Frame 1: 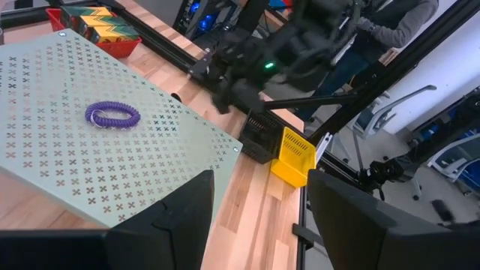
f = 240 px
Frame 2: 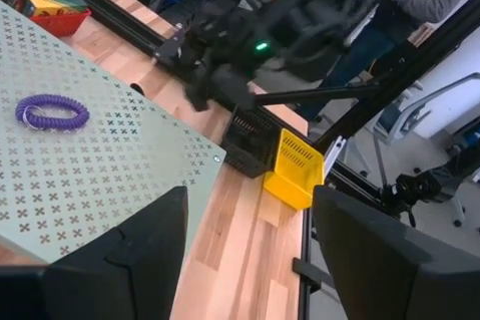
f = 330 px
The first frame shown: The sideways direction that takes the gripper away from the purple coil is right.
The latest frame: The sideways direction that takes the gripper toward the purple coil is left.
